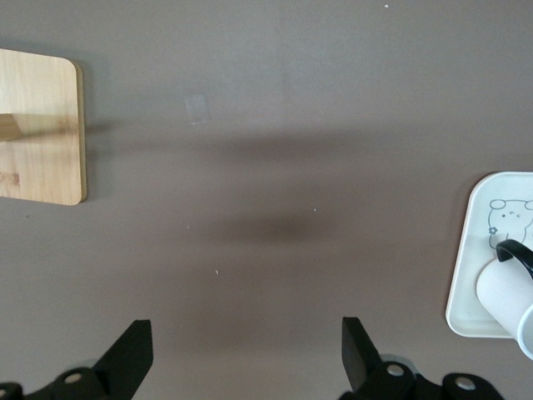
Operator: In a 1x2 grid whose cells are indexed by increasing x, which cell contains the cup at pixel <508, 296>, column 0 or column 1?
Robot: column 1
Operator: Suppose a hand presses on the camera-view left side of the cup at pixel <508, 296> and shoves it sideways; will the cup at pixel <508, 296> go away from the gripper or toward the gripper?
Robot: away from the gripper
